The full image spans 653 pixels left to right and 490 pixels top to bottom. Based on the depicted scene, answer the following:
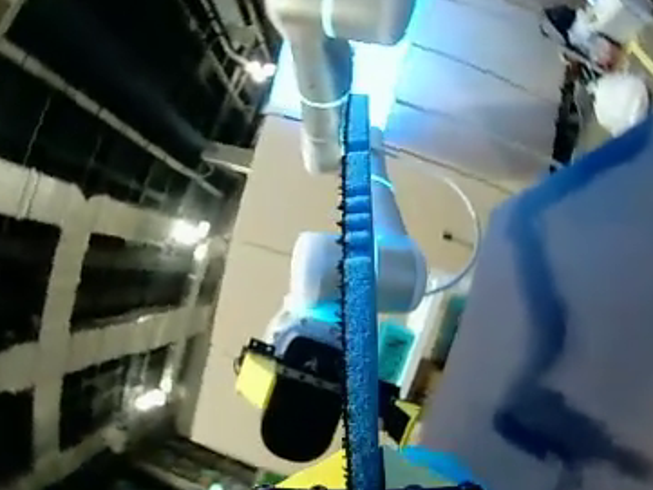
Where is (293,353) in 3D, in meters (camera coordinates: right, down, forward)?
(-0.028, 0.090, 0.312)

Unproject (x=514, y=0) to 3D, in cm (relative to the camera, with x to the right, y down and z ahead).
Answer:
(127.9, -186.3, 214.1)

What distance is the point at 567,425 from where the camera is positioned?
38.9 cm

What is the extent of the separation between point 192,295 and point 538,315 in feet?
24.582

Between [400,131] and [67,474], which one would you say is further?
[67,474]

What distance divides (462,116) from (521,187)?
1.912 feet

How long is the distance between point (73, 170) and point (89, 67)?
56.05 inches

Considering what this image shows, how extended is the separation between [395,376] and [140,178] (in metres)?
5.603

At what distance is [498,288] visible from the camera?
0.835 meters

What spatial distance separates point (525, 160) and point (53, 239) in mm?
5388

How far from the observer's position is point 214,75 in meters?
6.463

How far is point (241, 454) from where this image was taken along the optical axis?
254.1cm

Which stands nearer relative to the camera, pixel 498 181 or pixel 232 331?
pixel 498 181

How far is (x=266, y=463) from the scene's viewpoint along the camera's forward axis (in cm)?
251.7

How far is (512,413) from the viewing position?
1.790 feet

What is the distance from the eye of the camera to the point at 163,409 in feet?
23.824

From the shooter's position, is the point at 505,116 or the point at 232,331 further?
the point at 232,331

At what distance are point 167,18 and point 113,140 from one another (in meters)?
2.019

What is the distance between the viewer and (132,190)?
5.752m

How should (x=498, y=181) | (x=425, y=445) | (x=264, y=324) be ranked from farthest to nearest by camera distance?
1. (x=264, y=324)
2. (x=498, y=181)
3. (x=425, y=445)

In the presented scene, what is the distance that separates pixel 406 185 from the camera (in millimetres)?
2204

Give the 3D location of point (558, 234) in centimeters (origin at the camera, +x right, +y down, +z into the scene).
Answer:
(42.6, -3.3, 61.9)

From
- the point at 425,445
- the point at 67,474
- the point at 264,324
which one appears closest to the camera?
the point at 425,445
